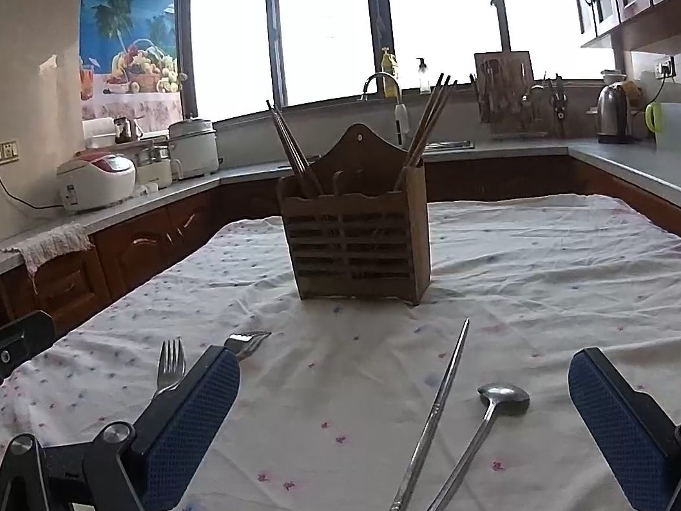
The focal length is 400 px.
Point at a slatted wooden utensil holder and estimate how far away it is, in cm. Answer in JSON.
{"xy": [359, 240], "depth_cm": 40.4}
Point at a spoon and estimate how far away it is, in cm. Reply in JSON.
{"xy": [506, 397], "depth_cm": 23.9}
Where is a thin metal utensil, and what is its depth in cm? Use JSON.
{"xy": [401, 499], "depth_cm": 17.4}
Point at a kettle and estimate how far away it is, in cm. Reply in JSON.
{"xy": [613, 104], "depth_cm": 129.4}
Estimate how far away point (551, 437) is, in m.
0.202
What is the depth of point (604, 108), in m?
1.332
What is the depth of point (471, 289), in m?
0.421
